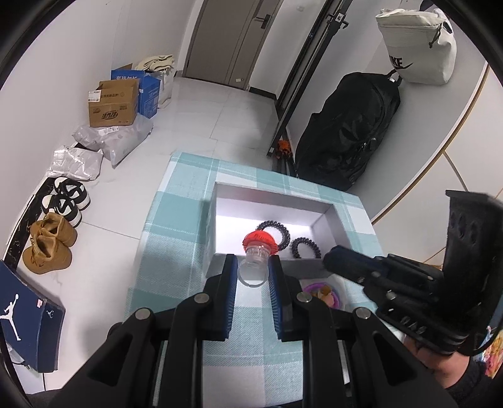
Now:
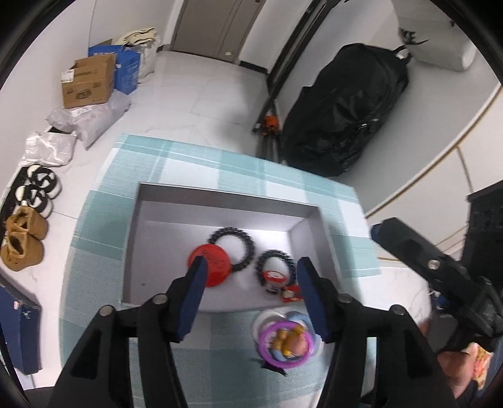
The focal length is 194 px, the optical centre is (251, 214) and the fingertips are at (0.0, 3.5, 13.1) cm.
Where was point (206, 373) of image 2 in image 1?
[259, 330]
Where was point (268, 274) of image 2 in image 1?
[301, 252]
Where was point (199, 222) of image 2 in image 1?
[249, 217]
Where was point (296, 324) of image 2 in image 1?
[326, 285]
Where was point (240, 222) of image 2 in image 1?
[278, 217]
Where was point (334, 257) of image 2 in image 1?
[350, 243]
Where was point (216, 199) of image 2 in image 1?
[263, 197]
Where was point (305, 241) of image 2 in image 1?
[325, 233]
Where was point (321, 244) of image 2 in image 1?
[337, 234]
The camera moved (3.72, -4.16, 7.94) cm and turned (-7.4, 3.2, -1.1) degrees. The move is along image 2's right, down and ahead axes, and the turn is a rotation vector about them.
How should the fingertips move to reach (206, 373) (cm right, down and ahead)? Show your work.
Same point in image 1: (259, 330)
Lens distortion: too large to triangulate
Estimated depth ≈ 12.9 cm
Right of the camera ≈ -4.1 cm
Down from the camera ≈ 14.6 cm
Offset = (right, down, depth) - fingertips = (-4.1, 14.6, 12.9) - (0.0, 3.5, 13.1) = (-4.1, 11.1, -0.2) cm
Would the fingertips close on that exact spot? no
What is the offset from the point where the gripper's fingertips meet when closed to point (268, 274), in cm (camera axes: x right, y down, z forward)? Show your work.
Same point in image 1: (301, 252)
Lens distortion: small
Corrected for the turn = (301, 252) rotated by (7.4, -3.2, 1.1) degrees = (288, 227)
Shift in y = 227 - 274 = -47 px
Pixels from centre = 227 - 214 = 13 px
Depth = (focal length * move down - pixels from centre * move ahead) / shift = (194 * (-4.16) - 13 * 7.94) / (-47) = (-807.04 - 103.22) / (-47) = -910.26 / (-47) = 19.4 cm
Right of the camera ≈ 1.8 cm
Down from the camera ≈ 6.2 cm
Offset = (right, down, depth) - fingertips = (1.8, 6.2, 19.4) - (0.0, 3.5, 13.1) = (1.8, 2.7, 6.3) cm
Would the fingertips close on that exact spot? no
